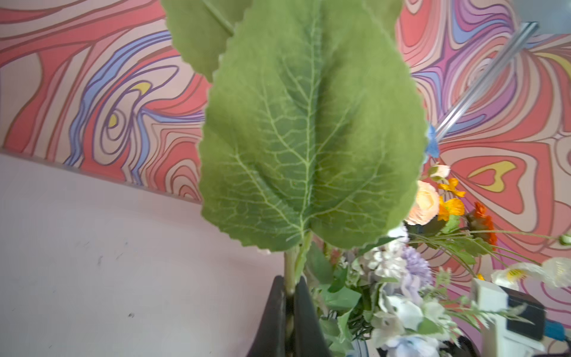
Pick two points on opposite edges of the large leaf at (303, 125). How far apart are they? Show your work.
Real size ≈ 6.4 cm
Edges: (204, 125), (426, 125)
Size in pixels = 426 − 204 = 222 px
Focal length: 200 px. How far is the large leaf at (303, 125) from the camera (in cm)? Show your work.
Depth = focal length × real size / size in pixels = 200 × 6.4 / 222 = 5.8 cm
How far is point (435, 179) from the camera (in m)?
0.36
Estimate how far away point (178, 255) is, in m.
0.45
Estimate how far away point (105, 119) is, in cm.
46.8
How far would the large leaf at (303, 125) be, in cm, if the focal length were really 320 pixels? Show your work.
Depth = focal length × real size / size in pixels = 320 × 6.4 / 222 = 9.2 cm
